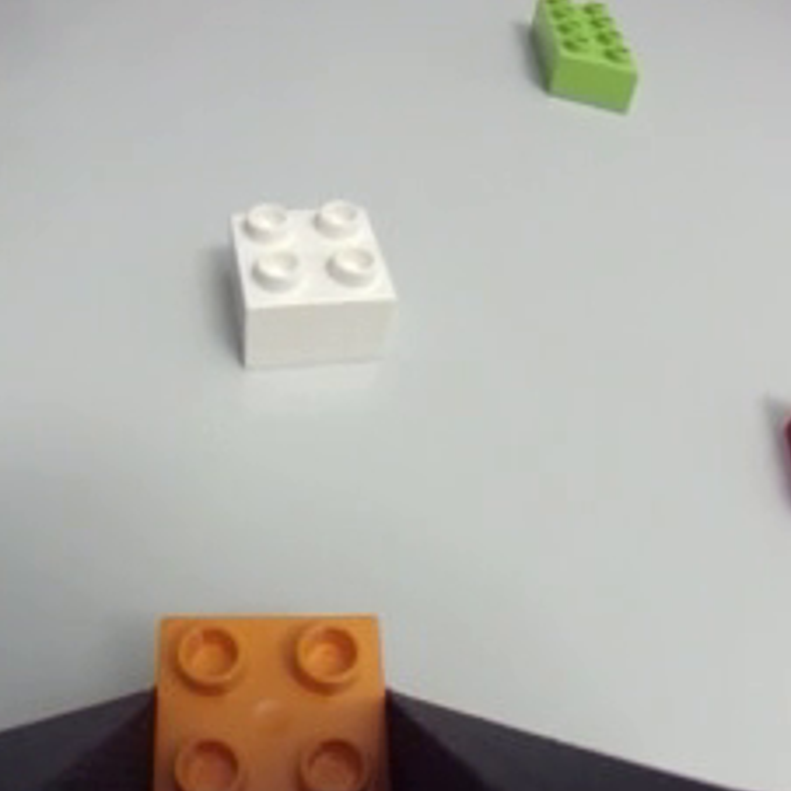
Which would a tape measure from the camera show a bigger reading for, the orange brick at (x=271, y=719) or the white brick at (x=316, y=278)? the white brick
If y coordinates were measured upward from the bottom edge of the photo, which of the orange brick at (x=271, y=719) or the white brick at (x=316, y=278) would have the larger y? the white brick
